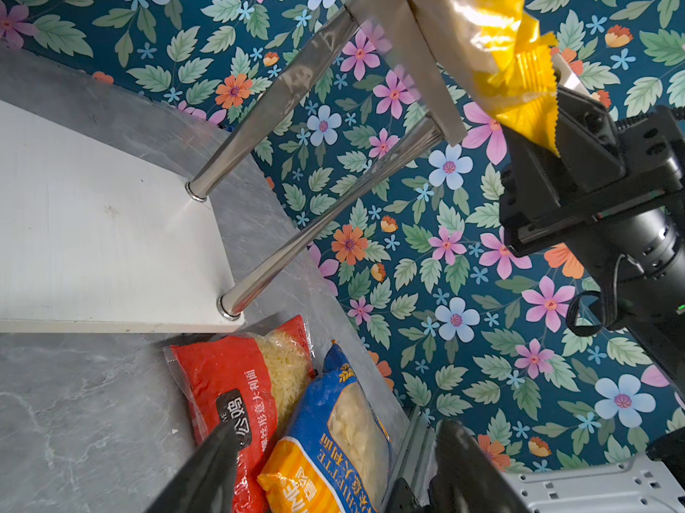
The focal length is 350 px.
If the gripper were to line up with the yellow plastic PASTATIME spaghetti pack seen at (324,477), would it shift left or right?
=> Left
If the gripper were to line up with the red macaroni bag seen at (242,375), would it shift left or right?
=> Left
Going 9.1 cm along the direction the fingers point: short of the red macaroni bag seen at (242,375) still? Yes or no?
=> Yes
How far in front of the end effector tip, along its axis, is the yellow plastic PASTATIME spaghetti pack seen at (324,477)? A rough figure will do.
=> Roughly 15 cm
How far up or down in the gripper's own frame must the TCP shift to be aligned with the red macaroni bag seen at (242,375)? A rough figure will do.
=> 18 cm down
